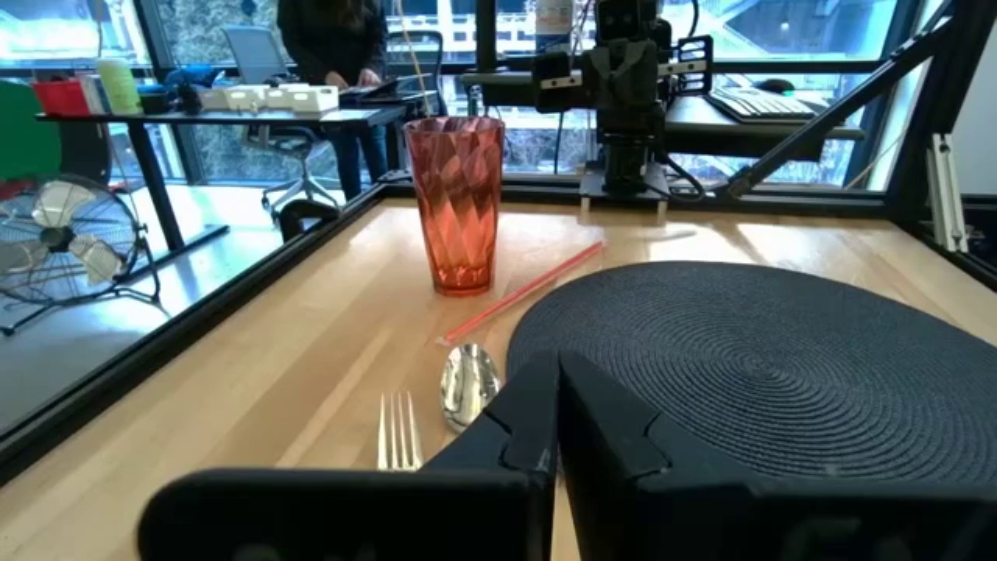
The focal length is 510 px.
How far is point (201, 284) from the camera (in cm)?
253.4
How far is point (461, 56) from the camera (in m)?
3.24
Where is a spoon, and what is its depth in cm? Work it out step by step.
Location: (469, 384)
Edges: (443, 407), (488, 356)
Apparent size = sqrt((488 - 443)^2 + (407 - 356)^2) = 68 px
Real size ≈ 4.9 cm
Distance from the camera = focal length * real size / apparent size = 510 * 4.9 / 68 = 36.8 cm
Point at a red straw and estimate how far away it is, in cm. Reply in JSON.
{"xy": [597, 246], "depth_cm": 62.3}
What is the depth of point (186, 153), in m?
3.78
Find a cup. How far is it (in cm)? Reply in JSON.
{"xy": [455, 142], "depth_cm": 44.4}
